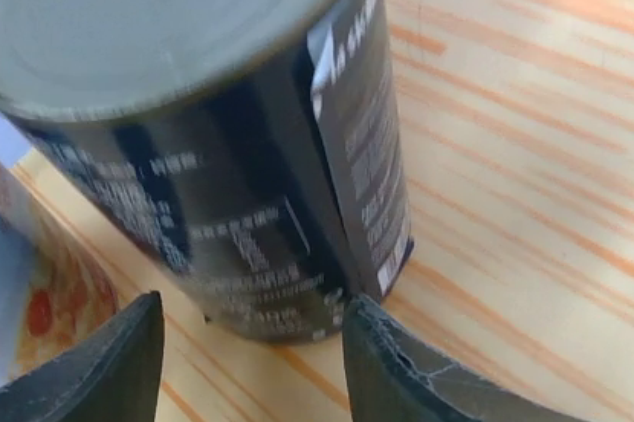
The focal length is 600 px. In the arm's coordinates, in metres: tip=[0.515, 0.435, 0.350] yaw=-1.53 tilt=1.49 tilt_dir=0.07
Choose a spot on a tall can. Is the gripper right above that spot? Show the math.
Tall can: at (177, 31)
Going straight down, the gripper lands at: (250, 310)
Gap right in the image ≈ 0.014 m (measured parallel to the ground, though from here the point appears left of the landing spot)
Gap up in the image ≈ 0.003 m
Image right, in the arm's axes = (cos(yaw), sin(yaw)) = (cos(-1.53), sin(-1.53)) = (0.041, -0.999)
Image up, in the arm's axes = (-sin(yaw), cos(yaw)) = (0.999, 0.041)
Move = gap right × image right + gap up × image up = 0.014 × (0.041, -0.999) + 0.003 × (0.999, 0.041) = (0.004, -0.014) m
Target = tip + move = (0.515, 0.435) + (0.004, -0.014) = (0.519, 0.421) m
Length of the move = √(0.004² + (-0.014)²) = 0.015 m
Lined up (within 0.02 m)? 0.015 < 0.02, so yes
